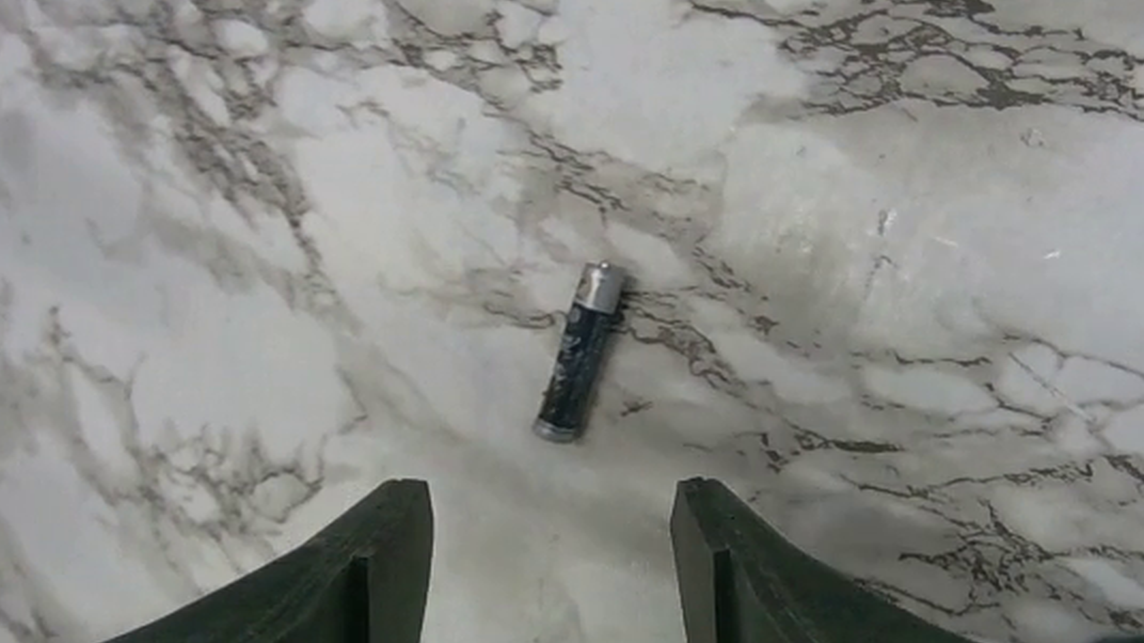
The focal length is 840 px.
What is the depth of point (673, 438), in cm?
19.0
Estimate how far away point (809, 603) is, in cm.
8.8
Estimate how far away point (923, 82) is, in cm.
16.1
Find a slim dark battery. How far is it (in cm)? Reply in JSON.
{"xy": [592, 312], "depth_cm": 18.9}
